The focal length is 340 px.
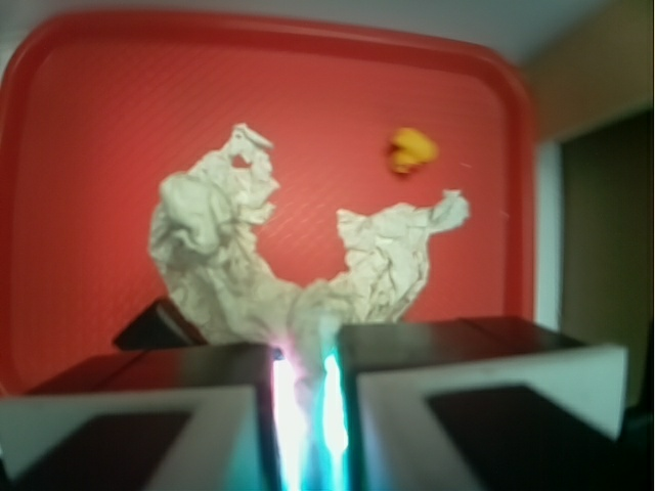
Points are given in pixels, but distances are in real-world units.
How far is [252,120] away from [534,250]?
24.3 cm

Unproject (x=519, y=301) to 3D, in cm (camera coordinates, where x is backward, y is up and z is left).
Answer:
(-25.6, -4.0, -16.2)

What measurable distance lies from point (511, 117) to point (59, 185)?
357 mm

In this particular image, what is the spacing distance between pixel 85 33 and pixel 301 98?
0.173 metres

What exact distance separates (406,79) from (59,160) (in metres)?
0.275

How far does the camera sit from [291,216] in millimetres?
254

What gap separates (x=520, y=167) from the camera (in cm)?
26.2

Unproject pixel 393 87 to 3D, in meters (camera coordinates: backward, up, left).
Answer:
(-0.267, 0.131, -0.066)

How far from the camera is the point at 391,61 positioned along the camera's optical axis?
0.876 feet

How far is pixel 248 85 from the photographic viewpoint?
0.835 feet

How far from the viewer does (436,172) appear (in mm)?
268

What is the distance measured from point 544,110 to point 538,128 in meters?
0.014

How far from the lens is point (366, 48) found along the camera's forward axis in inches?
10.22

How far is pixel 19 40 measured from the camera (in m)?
0.232

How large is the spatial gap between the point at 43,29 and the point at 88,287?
0.202 metres

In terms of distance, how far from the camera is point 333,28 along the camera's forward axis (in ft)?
0.835

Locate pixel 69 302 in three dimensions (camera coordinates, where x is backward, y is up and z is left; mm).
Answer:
(-234, -37, 175)

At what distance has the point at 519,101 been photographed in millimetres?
261
